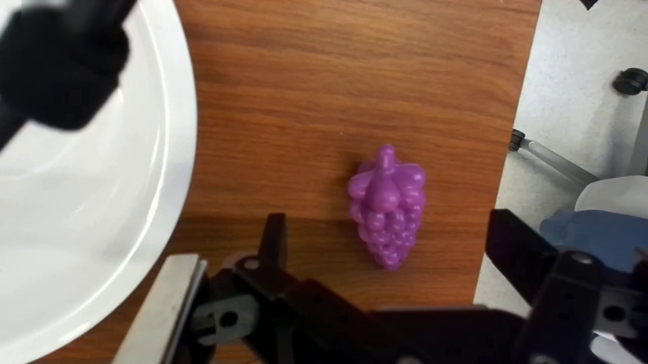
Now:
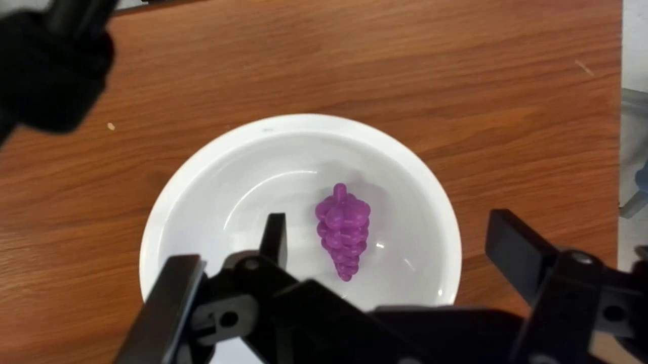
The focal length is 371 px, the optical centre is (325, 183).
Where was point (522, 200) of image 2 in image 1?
[368, 141]
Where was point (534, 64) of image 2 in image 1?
out of view
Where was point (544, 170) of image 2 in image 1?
[409, 106]
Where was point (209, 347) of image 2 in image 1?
on the gripper
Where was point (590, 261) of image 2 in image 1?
on the gripper
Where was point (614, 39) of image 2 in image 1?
out of view
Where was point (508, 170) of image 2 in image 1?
[358, 87]
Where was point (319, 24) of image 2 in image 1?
out of view
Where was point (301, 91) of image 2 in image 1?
out of view
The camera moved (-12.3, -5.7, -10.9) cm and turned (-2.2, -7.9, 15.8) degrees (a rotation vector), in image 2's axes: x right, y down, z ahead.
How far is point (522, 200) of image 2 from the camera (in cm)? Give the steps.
In image 1: (368, 141)
Lens distortion: small
With the camera's turn undone = (368, 141) rotated by (2.2, 7.9, -15.8) degrees = (405, 108)
Shift in x = 405 − 522 = -117 px
Pixels from centre = 405 − 325 = 80 px
Depth = (focal length × move right − pixels from centre × move ahead) / shift = (371 × (-12.3) − 80 × (-10.9)) / (-117) = (-4563.3 − (-872)) / (-117) = -3691.3 / (-117) = 31.5 cm
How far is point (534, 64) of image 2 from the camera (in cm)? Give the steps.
In image 1: out of view, so can't triangulate
Depth ≈ 29.2 cm
